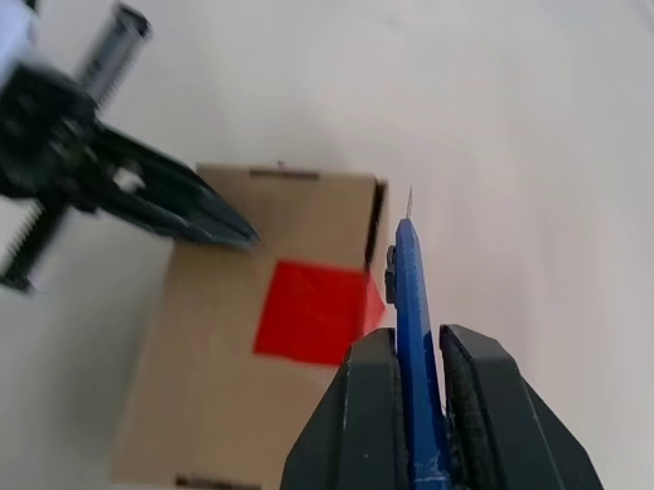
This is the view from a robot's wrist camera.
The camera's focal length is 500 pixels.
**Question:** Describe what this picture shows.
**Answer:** A gripper holds a thin blue tool with a pointed metal tip near a cardboard box with a red patch, while another dark robot arm reaches over the box on a pale surface.

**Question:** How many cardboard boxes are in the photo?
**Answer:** One

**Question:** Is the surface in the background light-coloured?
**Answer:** Yes, it is.

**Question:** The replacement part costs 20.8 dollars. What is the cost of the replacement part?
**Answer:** 20.8 dollars

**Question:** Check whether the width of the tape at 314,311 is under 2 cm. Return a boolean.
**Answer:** false

